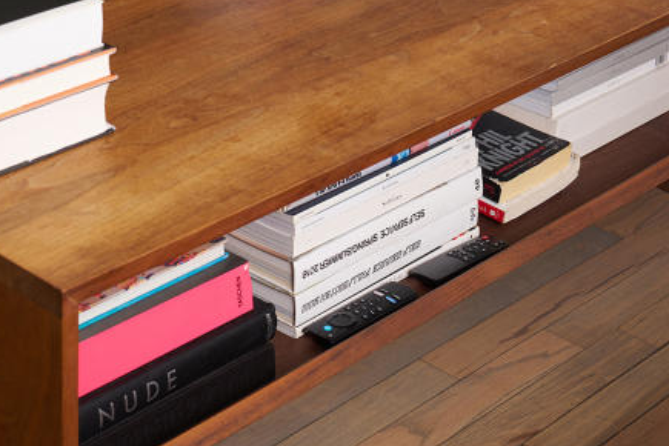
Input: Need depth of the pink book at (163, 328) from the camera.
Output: Maybe 1.91 m.
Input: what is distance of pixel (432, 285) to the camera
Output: Close to 2.20 m.
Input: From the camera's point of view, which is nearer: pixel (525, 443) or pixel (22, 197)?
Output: Pixel (22, 197) sits closer.
